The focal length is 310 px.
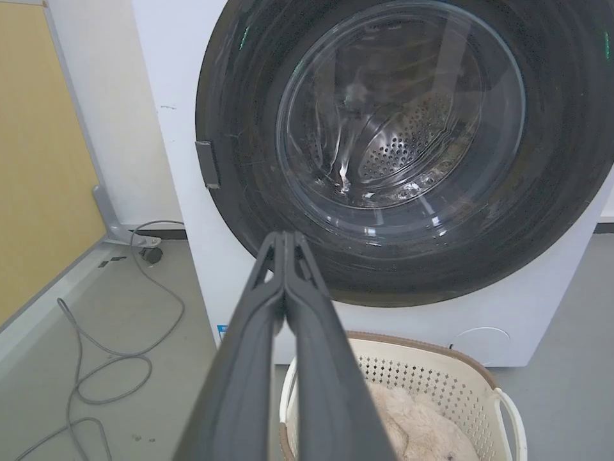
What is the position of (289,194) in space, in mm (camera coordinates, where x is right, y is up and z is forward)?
(-27, 52, 454)

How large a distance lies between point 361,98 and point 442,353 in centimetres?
41.4

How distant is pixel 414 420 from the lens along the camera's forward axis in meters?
0.439

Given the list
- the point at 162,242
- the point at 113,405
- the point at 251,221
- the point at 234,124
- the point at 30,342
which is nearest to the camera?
the point at 234,124

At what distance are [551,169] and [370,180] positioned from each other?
221 mm

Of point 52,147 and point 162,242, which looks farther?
point 162,242

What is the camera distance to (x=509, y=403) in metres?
0.418

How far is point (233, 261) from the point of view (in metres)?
0.506

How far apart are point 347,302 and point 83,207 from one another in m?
0.904

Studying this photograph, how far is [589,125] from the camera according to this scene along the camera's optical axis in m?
0.345

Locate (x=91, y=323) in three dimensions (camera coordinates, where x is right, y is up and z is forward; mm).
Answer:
(-577, -248, 804)

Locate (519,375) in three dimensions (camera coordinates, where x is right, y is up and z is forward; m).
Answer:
(0.422, -0.289, 0.634)

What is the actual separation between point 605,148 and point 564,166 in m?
0.042

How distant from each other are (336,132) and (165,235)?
0.900 m

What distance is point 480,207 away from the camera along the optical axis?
0.436m

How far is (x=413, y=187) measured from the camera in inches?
18.71

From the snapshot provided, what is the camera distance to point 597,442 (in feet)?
1.699

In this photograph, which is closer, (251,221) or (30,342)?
(251,221)

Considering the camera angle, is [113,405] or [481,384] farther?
[113,405]

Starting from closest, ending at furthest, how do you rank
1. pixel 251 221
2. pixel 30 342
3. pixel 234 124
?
pixel 234 124 → pixel 251 221 → pixel 30 342

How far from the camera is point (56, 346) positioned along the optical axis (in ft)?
2.437

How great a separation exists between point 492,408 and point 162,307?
0.770 m

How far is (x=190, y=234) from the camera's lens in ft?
1.578
